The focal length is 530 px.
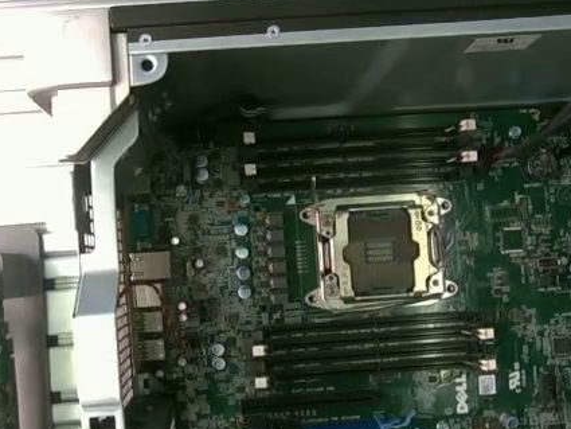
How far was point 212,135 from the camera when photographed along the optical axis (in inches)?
14.21

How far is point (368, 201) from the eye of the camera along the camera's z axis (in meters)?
0.368

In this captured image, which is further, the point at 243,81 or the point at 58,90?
the point at 243,81

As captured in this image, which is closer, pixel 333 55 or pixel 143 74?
pixel 143 74

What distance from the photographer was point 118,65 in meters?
0.207

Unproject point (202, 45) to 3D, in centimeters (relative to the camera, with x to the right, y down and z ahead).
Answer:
(-3.3, -6.6, 21.2)

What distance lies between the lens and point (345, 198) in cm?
36.6

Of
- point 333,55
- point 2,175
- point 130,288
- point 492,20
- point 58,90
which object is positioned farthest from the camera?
point 2,175

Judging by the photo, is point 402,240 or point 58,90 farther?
point 402,240

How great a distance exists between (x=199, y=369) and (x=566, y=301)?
256 millimetres

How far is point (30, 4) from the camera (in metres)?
0.367

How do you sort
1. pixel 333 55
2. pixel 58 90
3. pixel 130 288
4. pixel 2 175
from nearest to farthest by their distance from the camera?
pixel 58 90 → pixel 333 55 → pixel 130 288 → pixel 2 175

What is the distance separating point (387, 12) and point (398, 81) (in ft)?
0.317

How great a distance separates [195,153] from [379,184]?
0.126 metres

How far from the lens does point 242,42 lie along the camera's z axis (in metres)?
0.214

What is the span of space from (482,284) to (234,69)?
0.752 ft

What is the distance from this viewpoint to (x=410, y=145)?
37.4 centimetres

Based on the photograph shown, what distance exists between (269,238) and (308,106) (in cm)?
8.8

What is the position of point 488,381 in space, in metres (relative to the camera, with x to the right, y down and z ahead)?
(0.138, 0.114, 0.367)

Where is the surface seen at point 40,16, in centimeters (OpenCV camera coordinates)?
(-17.2, -13.9, 36.7)

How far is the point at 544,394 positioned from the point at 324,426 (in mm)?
151

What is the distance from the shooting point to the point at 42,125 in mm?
361

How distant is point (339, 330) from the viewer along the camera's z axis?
1.172 ft
